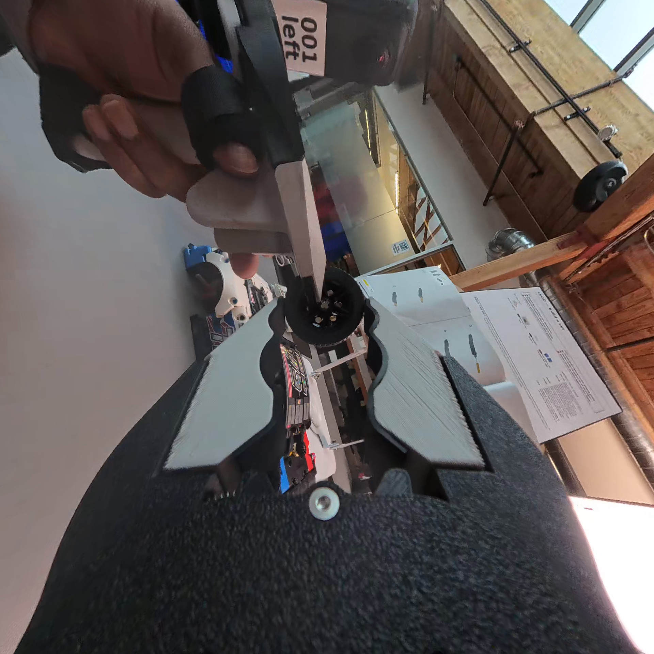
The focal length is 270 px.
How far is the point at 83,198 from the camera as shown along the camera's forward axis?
0.198 meters

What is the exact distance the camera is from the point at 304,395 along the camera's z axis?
303 millimetres

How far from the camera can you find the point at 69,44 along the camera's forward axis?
0.120 m

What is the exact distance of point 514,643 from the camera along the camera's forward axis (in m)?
0.037

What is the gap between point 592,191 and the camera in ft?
7.590

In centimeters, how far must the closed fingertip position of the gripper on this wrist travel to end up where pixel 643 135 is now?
430.8

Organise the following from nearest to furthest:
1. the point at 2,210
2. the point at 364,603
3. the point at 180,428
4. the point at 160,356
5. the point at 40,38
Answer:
the point at 364,603 < the point at 180,428 < the point at 40,38 < the point at 2,210 < the point at 160,356

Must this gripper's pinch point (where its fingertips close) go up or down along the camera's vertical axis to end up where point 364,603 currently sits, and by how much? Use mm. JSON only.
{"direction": "down", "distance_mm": 55}

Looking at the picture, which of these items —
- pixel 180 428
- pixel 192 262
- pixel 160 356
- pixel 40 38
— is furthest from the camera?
pixel 192 262

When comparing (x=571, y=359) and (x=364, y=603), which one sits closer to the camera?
(x=364, y=603)

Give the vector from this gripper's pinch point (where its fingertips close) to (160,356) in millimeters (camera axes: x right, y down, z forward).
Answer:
(-132, 38, 64)

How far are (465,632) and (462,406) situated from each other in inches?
1.83

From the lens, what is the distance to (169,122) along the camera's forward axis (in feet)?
0.441

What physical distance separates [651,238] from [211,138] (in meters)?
3.634

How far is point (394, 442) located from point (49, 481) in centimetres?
16.4

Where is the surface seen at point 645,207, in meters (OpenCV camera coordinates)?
(2.293, -0.861, 1.974)

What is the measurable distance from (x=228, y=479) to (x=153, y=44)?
176 mm

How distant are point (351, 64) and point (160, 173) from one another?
0.135 meters

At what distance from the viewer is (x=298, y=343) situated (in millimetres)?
592

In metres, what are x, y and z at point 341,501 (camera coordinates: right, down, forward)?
(0.003, 0.033, 0.052)

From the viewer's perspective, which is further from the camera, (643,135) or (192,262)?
(643,135)

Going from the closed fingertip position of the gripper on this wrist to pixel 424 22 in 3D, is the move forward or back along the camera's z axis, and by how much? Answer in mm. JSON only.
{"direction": "forward", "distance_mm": 3969}

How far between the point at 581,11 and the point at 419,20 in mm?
2279

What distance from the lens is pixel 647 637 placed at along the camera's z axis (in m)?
0.405

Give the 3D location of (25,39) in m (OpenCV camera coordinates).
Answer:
(-0.133, -0.127, 0.121)

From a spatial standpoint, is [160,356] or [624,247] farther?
[624,247]

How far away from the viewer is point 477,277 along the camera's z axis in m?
2.610
